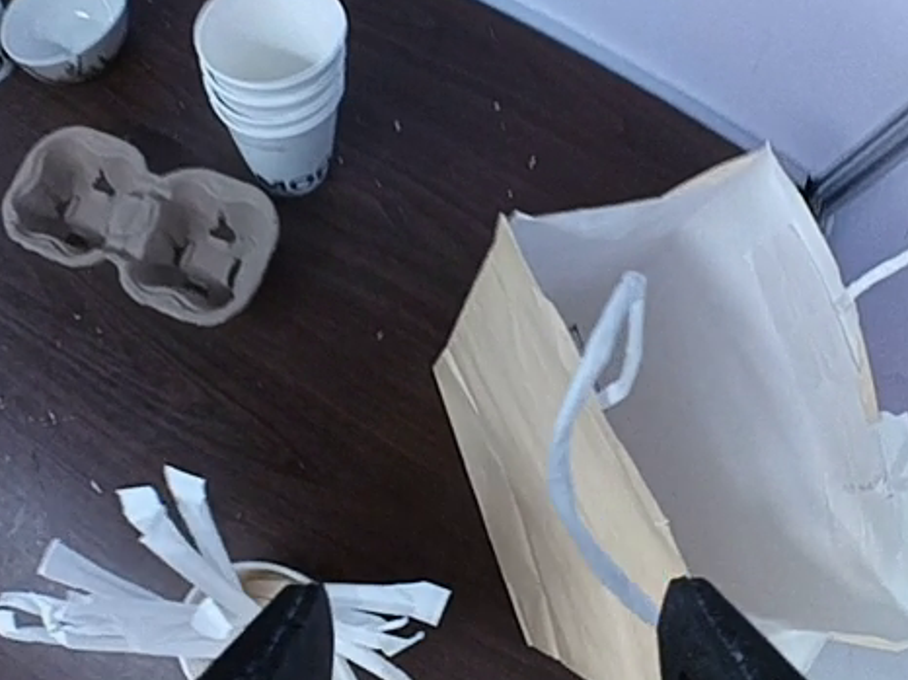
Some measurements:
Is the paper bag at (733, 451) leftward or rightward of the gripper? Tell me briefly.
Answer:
Right for the paper bag at (733, 451).
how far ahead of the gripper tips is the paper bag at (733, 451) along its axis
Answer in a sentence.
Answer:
The paper bag at (733, 451) is 156 mm ahead.
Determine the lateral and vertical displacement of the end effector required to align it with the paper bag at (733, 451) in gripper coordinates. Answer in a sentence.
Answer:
Go 109 mm to the right and 99 mm down.
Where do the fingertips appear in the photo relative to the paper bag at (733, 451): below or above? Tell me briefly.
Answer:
In the photo, the fingertips are below the paper bag at (733, 451).
